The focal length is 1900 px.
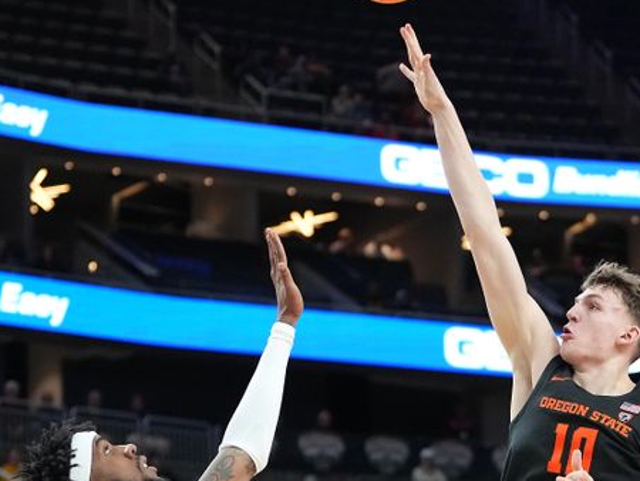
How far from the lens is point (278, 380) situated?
18.9 feet

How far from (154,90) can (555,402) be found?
77.2ft

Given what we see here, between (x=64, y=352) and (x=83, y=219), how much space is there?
2736 mm

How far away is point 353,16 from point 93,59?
6.02 m

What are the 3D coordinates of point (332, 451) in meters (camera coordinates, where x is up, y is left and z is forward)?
(-2.81, -0.16, 25.26)

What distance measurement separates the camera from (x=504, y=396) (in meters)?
29.6

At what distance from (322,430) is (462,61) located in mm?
9296

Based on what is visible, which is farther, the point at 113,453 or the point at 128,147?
the point at 128,147

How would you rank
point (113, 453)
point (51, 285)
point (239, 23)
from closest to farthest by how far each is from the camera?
1. point (113, 453)
2. point (51, 285)
3. point (239, 23)

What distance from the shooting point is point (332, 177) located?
28335mm

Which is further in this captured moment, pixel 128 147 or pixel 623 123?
pixel 623 123

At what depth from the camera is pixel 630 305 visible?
217 inches

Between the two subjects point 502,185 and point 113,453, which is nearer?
point 113,453

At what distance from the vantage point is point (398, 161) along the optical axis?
94.0ft

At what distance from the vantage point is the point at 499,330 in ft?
18.8

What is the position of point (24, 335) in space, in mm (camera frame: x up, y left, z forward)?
(-1271, 3963, 25613)

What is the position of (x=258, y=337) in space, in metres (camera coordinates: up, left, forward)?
(-1.36, 0.87, 26.62)

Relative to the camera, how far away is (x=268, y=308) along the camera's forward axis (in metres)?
26.9

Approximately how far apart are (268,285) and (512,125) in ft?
18.7

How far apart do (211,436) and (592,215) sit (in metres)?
8.84

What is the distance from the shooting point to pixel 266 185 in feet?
95.1

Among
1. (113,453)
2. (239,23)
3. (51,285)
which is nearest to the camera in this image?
(113,453)

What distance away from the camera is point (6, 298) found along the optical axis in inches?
983
